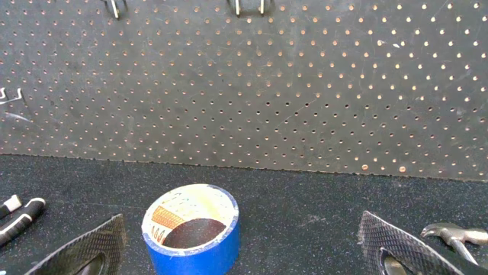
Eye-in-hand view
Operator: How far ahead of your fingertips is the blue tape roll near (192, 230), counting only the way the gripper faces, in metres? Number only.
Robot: 0.126
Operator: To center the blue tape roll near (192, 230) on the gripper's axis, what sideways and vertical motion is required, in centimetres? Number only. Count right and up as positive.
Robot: [-6.0, -15.0]
